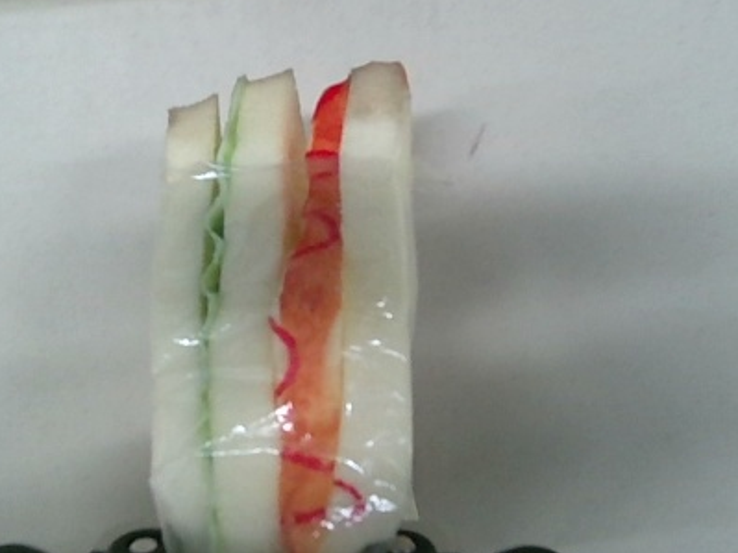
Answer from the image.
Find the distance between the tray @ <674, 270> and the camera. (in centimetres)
That's 21.8 cm.

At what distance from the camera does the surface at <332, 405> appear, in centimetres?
10.7 cm or so.

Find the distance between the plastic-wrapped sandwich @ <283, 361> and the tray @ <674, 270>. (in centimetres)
It's about 15.3 cm.

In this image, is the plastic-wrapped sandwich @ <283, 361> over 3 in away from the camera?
yes

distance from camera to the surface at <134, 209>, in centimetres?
Maybe 20.1 cm.

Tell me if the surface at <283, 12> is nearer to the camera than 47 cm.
yes

